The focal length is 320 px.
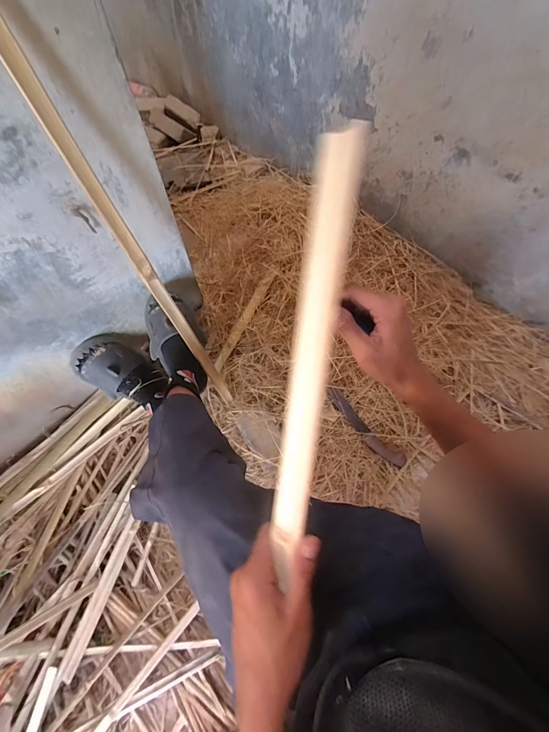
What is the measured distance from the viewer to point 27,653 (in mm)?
699

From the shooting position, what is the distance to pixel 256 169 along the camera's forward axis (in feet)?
4.433

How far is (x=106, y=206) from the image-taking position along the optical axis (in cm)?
50.9

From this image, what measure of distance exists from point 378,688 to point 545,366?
1100mm

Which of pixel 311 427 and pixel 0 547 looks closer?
pixel 311 427

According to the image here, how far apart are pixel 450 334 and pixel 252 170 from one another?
1031mm

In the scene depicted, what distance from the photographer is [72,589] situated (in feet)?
2.507

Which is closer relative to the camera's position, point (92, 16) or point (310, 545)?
point (310, 545)

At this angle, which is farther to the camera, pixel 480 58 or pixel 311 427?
pixel 480 58

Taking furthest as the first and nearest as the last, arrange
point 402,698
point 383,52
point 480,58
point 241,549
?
point 383,52, point 480,58, point 241,549, point 402,698

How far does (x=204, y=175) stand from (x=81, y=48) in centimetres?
96.0

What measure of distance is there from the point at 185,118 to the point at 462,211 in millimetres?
1204

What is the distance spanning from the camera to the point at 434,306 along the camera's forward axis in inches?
42.21

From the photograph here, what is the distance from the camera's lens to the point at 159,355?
2.827 feet

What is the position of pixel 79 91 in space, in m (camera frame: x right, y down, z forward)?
(-0.292, -0.411, 0.482)

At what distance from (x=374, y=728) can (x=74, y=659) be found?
78.7 centimetres

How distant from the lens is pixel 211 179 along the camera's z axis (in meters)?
1.352

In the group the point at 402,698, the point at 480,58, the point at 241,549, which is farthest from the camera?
the point at 480,58

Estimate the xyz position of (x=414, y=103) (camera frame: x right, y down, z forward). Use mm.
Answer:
(376, -704, 864)

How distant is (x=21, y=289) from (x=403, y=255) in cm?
110.0

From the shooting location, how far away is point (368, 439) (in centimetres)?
89.5

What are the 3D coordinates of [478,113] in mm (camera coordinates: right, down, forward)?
(499, -619, 789)

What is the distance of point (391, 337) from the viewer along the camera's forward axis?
0.337 metres
